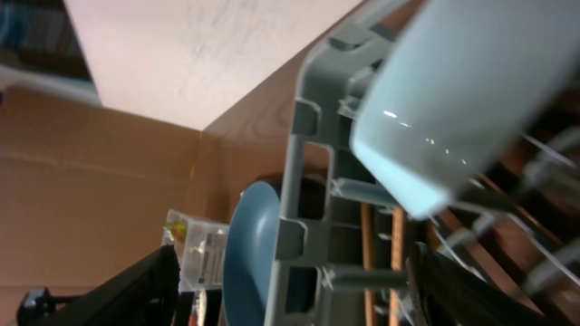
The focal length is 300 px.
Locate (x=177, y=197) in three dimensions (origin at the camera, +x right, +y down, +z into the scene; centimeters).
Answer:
(-41.5, 13.7, 110.8)

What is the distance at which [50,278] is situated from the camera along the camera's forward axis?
3.000ft

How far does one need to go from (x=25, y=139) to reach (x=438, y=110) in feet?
3.949

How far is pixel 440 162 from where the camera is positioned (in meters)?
0.105

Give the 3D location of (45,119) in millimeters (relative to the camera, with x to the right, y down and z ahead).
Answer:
(-787, -139, 949)

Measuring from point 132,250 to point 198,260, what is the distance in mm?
652

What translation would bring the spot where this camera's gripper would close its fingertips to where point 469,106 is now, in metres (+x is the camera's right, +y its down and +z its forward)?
(0.060, -0.053, 0.001)

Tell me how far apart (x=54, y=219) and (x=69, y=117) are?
33.8 cm

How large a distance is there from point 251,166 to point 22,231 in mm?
833

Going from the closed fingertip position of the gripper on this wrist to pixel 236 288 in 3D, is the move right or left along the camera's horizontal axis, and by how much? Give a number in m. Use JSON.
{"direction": "left", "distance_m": 0.076}

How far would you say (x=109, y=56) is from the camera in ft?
2.084

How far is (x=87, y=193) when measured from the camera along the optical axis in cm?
98.0

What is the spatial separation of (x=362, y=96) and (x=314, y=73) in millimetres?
48

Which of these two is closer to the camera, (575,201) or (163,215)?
(575,201)

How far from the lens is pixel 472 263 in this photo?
0.174m

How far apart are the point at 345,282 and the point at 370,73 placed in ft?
0.521

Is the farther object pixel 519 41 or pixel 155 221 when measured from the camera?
pixel 155 221

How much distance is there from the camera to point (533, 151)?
16.0cm

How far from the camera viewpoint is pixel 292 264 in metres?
0.211

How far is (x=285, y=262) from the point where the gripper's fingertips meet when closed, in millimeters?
121

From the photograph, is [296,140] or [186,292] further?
[186,292]

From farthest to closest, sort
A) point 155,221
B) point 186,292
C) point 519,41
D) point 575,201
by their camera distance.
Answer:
point 155,221 → point 186,292 → point 575,201 → point 519,41

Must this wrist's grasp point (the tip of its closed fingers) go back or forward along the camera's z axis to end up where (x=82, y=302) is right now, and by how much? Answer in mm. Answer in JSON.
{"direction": "back", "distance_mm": 35}

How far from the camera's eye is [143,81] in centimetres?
73.6

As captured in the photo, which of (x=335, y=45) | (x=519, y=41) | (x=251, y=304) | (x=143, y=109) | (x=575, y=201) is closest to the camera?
(x=519, y=41)

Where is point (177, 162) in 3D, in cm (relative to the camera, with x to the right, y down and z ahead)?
(-42.0, 0.4, 112.1)

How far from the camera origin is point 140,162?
1.063 meters
